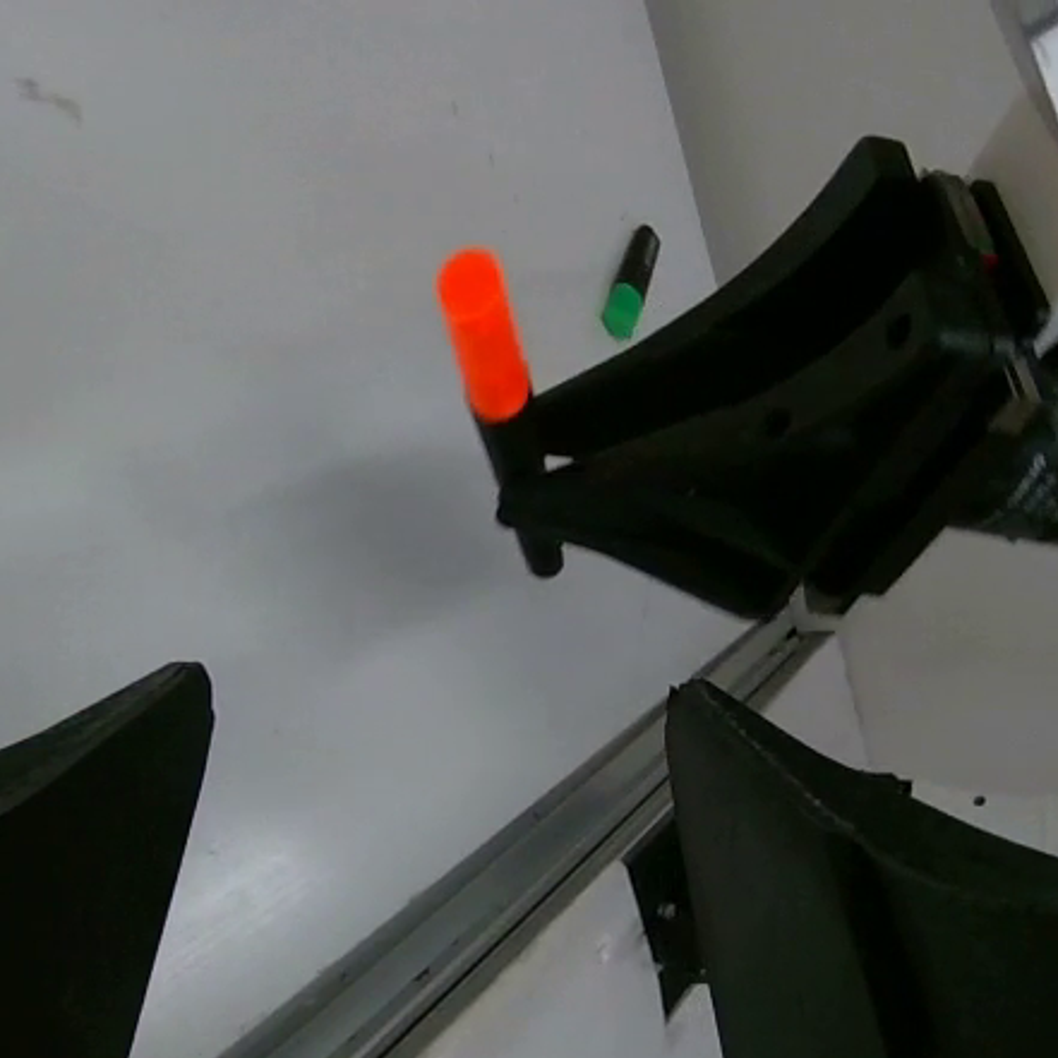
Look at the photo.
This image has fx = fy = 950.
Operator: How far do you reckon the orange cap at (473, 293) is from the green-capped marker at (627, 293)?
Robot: 18.5 inches.
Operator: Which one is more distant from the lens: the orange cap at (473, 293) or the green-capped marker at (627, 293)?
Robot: The green-capped marker.
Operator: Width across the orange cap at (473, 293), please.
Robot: 0.6 inches.
